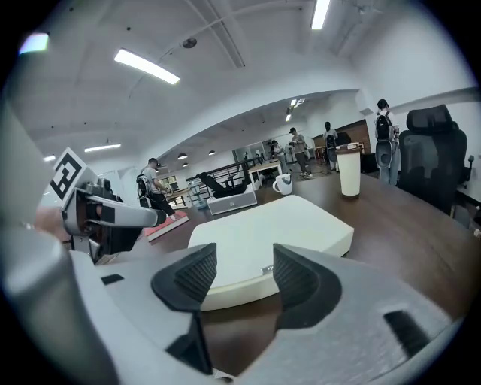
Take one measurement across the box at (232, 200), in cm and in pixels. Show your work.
Real size ≈ 23.9 cm
Endpoints: (210, 208), (254, 193)
Apparent size = √((254 - 210)² + (208 - 193)²) = 46 px
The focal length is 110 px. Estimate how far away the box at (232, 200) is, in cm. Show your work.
Distance from the camera = focal length · real size / apparent size = 110 · 23.9 / 46 = 57.2 cm
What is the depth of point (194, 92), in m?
2.463
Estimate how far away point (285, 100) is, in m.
2.142
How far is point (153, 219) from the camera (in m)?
0.127
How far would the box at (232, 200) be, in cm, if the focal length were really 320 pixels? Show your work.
Distance from the camera = focal length · real size / apparent size = 320 · 23.9 / 46 = 166.3 cm
